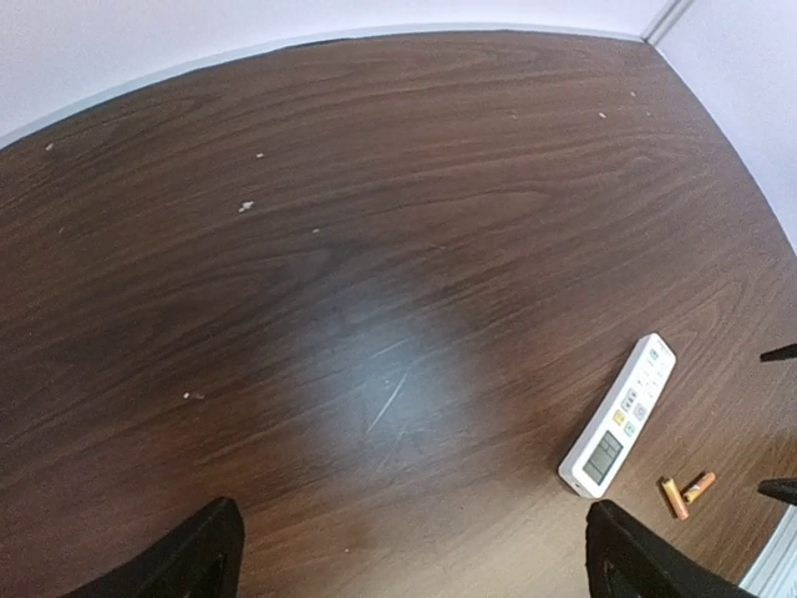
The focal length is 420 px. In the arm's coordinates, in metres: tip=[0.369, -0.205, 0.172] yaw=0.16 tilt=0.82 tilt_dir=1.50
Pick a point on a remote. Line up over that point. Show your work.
Remote: at (590, 466)
Spot straight below the gripper: (350, 490)
Gap right in the image ≈ 0.165 m
Gap up in the image ≈ 0.010 m
Image right, in the arm's axes = (cos(yaw), sin(yaw)) = (cos(0.16), sin(0.16)) = (0.987, 0.159)
Image up, in the arm's axes = (-sin(yaw), cos(yaw)) = (-0.159, 0.987)
Move = gap right × image right + gap up × image up = 0.165 × (0.987, 0.159) + 0.010 × (-0.159, 0.987) = (0.161, 0.036) m
Goal = tip + move = (0.369, -0.205) + (0.161, 0.036) = (0.530, -0.169) m
Length of the move = √(0.161² + 0.036²) = 0.165 m
Lined up to begin with (within 0.02 m)? 0.165 ≥ 0.02, so no
